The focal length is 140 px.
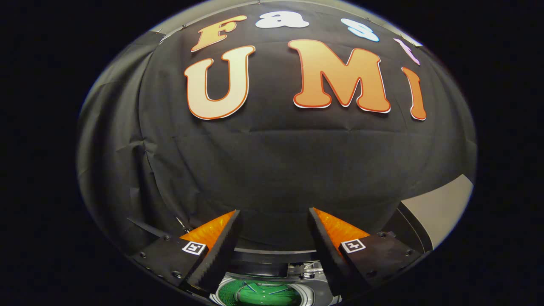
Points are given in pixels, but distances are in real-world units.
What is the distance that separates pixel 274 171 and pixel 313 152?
15.1 centimetres

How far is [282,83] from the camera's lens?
0.376 m

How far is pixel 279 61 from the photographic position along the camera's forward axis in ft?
1.148

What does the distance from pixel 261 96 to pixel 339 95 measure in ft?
0.824

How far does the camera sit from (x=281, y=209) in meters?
0.533

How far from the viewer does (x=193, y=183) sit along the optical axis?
1.897 ft

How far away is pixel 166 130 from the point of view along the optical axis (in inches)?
18.32

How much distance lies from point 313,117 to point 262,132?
172 millimetres

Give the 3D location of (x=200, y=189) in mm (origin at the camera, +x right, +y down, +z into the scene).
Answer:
(-368, 196, 579)

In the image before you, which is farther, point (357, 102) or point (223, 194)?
point (223, 194)

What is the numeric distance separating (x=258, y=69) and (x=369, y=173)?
0.583 meters

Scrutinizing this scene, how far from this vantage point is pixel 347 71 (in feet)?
1.060

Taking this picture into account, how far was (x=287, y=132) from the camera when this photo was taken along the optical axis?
0.427m

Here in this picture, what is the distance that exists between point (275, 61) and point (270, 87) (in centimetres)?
11.5

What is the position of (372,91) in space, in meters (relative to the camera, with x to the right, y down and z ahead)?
(0.335, -0.254, 0.332)

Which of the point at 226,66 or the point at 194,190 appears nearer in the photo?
the point at 226,66

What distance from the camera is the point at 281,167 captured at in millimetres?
470

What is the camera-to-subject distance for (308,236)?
57.3 cm

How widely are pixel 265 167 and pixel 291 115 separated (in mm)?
221

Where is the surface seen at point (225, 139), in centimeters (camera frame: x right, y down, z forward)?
(-17.9, -6.3, 46.5)
